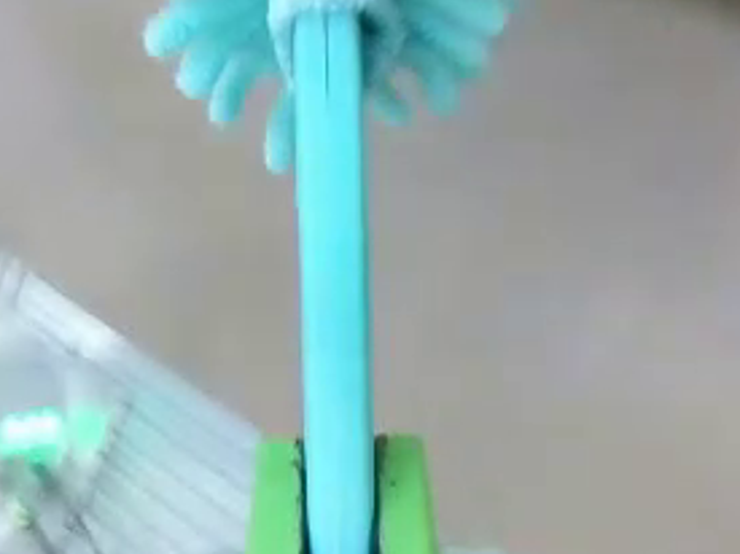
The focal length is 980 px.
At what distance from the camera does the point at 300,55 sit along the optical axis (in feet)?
0.456

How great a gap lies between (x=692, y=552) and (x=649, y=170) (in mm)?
249

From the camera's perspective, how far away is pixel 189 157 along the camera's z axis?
812 millimetres

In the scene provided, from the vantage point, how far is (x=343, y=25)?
13.8 centimetres

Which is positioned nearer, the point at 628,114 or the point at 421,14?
the point at 421,14

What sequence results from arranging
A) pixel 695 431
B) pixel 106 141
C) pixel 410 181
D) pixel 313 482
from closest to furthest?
pixel 313 482 < pixel 695 431 < pixel 410 181 < pixel 106 141

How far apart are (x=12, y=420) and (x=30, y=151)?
26.1 cm

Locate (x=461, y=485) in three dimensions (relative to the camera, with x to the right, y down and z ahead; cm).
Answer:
(6.5, 14.5, 67.5)

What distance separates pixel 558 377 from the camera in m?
0.649

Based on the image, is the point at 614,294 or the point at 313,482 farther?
the point at 614,294

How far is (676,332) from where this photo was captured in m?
0.613

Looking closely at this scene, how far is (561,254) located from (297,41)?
1.756 ft

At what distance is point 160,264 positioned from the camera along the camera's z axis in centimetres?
81.6

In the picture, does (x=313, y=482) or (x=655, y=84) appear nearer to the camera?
(x=313, y=482)

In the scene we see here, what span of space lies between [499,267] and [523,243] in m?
0.024

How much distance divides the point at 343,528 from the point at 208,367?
66.7 cm

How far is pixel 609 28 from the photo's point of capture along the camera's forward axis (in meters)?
0.649

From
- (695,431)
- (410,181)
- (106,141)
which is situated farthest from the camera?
(106,141)

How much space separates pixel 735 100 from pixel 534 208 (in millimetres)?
156

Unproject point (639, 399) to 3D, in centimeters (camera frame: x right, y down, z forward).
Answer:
(17.5, 8.0, 62.1)

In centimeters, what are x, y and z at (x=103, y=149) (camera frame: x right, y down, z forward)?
(-24.0, -11.5, 86.0)

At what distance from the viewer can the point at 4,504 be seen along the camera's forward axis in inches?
34.08

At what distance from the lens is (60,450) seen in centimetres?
83.8
